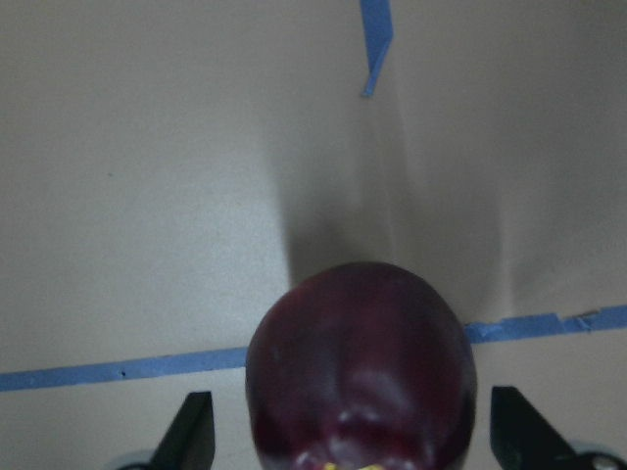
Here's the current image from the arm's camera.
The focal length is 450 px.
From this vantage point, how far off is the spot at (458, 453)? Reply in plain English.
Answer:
The depth of the spot at (458, 453) is 12.5 cm.
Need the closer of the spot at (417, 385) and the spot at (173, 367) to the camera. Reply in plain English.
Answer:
Of the spot at (417, 385) and the spot at (173, 367), the one in front from the camera's view is the spot at (417, 385).
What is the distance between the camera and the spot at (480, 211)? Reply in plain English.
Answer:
Measured from the camera, the spot at (480, 211) is 16.8 cm away.
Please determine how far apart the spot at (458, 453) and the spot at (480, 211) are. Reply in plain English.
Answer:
Going straight from the spot at (458, 453) to the spot at (480, 211) covers 8.4 cm.
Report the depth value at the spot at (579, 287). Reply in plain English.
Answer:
The distance between the lens and the spot at (579, 287) is 17.2 cm.
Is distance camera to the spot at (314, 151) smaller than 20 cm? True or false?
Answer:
True
